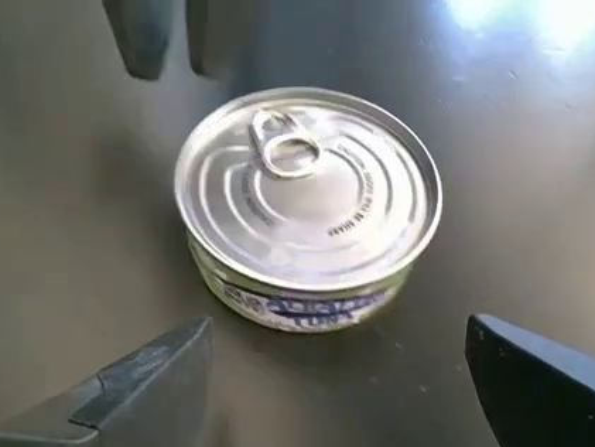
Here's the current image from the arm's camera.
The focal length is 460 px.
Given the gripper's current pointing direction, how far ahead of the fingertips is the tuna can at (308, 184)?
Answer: 4.1 centimeters
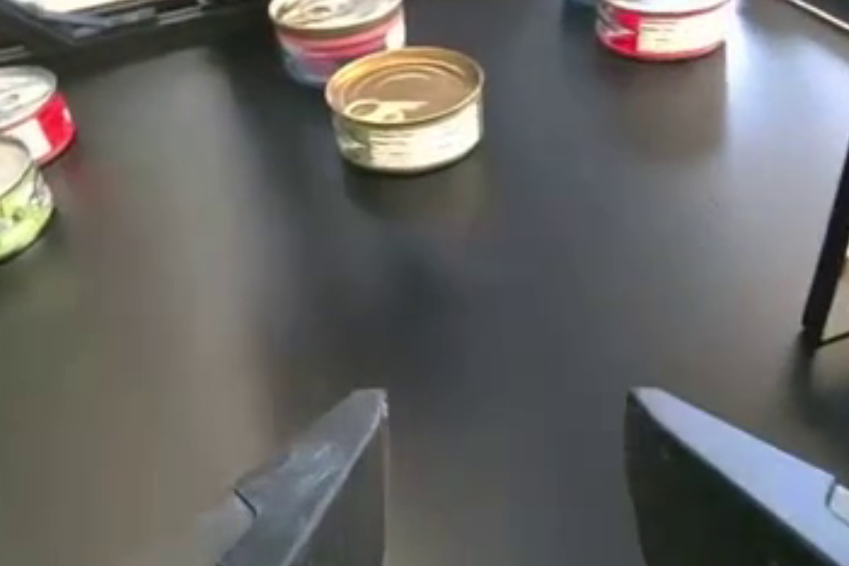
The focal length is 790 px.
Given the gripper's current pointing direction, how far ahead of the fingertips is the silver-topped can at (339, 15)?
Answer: 42.5 centimeters
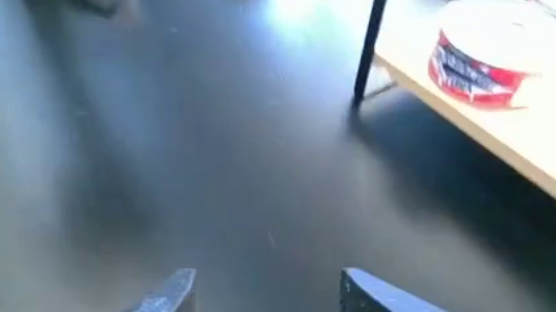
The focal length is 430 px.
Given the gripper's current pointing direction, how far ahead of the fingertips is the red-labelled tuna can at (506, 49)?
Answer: 19.2 centimeters
